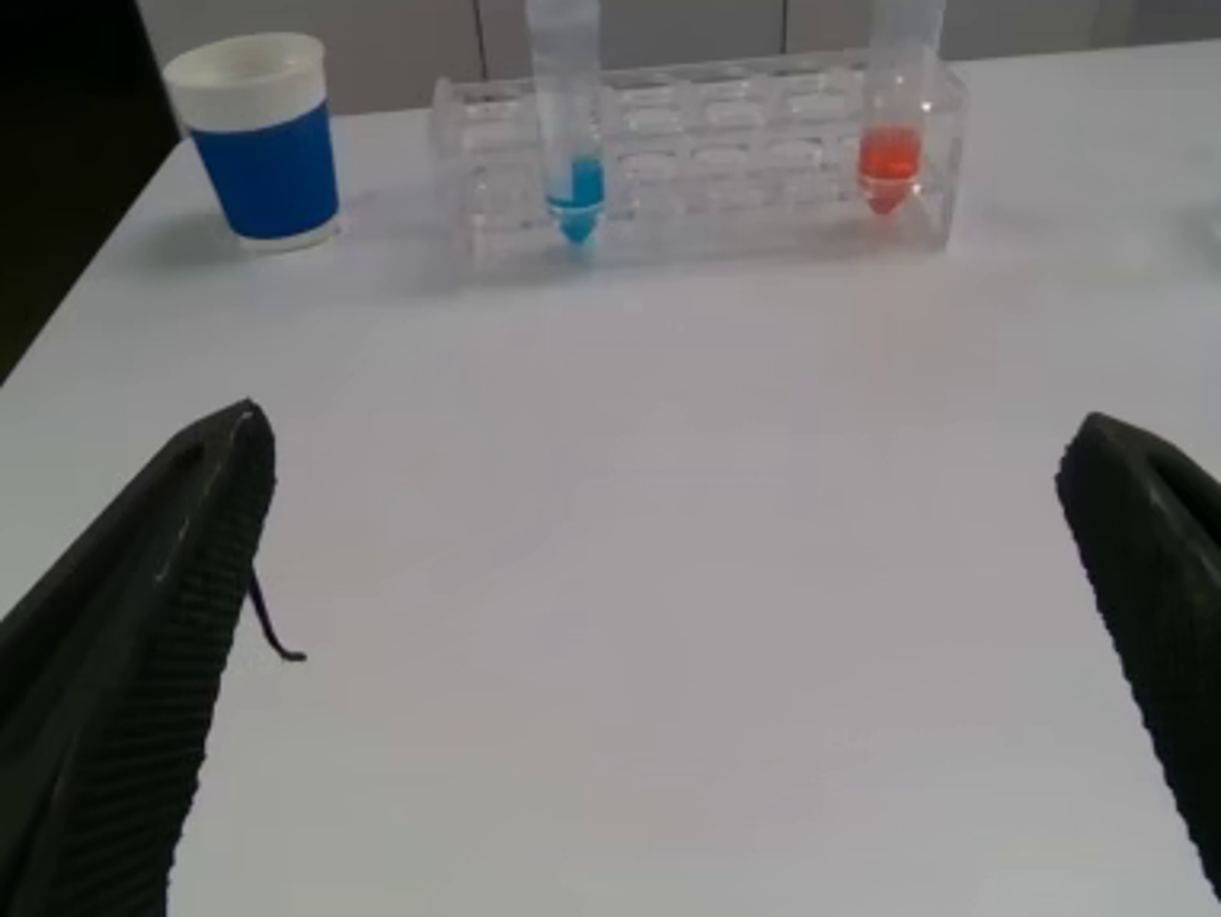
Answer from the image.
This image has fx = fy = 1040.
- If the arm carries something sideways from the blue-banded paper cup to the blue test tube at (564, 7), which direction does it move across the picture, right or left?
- Right.
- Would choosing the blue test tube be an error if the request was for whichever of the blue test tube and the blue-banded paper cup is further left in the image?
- Yes.
